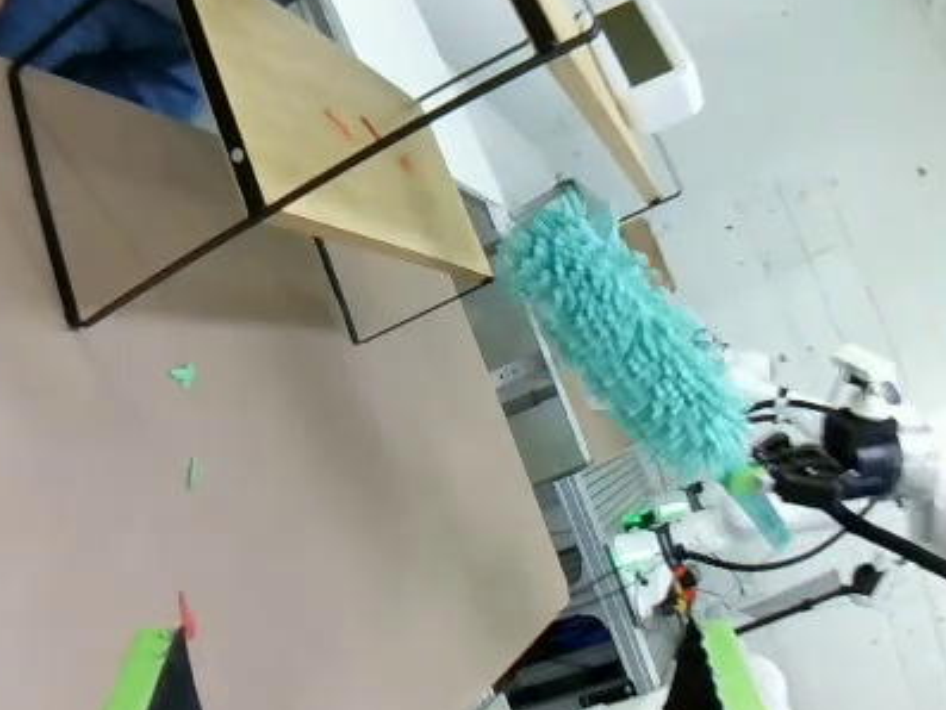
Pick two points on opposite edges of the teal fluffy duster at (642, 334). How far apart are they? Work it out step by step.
Physical size ~ 10.1 cm
Endpoints: (586, 381), (678, 305)
Size in pixels = sqrt((678 - 586)**2 + (381 - 305)**2) = 119 px
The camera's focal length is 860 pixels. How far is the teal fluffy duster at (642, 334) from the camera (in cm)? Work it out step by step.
Distance from the camera = focal length * physical size / size in pixels = 860 * 10.1 / 119 = 73.0 cm
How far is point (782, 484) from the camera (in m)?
0.756
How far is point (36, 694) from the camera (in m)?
0.397
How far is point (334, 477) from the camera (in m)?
0.746
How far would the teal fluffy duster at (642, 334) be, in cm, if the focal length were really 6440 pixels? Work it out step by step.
Distance from the camera = focal length * physical size / size in pixels = 6440 * 10.1 / 119 = 546.6 cm
